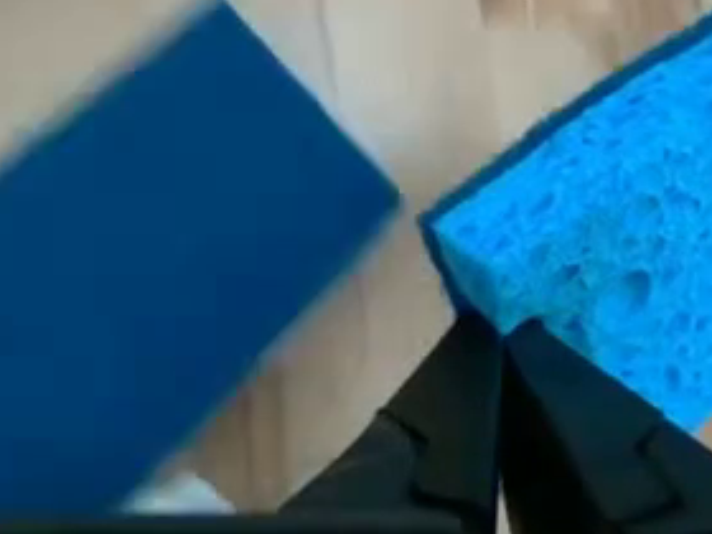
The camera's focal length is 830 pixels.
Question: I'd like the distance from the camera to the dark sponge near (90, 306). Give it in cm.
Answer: 16.5 cm

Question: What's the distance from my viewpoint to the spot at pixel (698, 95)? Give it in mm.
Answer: 109 mm

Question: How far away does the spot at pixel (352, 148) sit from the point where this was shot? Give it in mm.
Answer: 185 mm

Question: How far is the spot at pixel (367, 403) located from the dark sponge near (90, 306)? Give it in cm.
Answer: 6.8 cm

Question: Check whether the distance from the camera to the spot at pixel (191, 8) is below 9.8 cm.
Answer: no

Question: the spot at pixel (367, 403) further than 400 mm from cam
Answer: no

